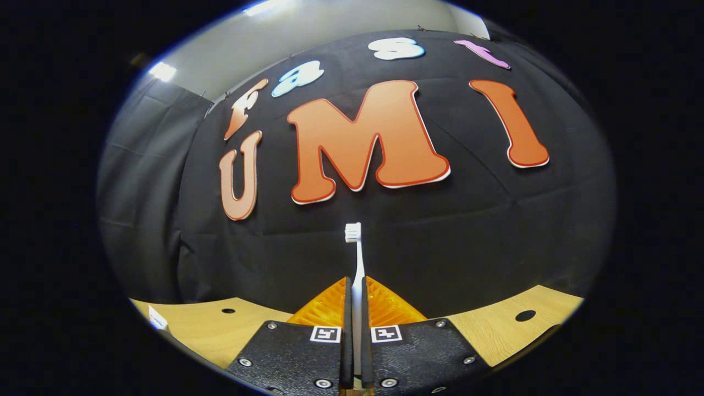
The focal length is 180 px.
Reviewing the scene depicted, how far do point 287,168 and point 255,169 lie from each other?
128 millimetres

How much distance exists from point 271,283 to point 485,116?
74.7 cm

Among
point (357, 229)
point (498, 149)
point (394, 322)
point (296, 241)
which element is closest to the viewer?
point (394, 322)

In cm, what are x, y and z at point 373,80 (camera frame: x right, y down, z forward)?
(5.1, -36.4, 35.3)

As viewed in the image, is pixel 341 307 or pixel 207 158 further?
pixel 207 158

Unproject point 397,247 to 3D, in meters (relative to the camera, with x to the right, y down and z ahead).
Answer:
(0.084, 0.098, 0.322)

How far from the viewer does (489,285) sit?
9.88 inches

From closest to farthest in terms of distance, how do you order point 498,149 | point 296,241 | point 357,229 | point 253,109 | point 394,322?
point 394,322 < point 357,229 < point 498,149 < point 296,241 < point 253,109

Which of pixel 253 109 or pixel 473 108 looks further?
pixel 253 109

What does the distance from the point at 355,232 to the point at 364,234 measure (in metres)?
0.169

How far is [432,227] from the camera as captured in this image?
303 millimetres

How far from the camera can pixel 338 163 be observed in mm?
362

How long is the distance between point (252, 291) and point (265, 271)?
13.6cm

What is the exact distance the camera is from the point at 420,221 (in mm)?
311

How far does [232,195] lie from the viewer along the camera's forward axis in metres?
0.483

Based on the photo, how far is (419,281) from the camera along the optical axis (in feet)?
0.998

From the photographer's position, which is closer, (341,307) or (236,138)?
(341,307)

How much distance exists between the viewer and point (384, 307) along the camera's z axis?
0.091m

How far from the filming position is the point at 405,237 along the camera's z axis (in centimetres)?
31.8

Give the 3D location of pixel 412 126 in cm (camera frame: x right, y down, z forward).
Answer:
(12.1, -17.7, 31.6)

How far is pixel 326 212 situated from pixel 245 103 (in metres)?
0.655

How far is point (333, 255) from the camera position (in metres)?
0.363

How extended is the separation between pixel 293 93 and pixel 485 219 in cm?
63.9
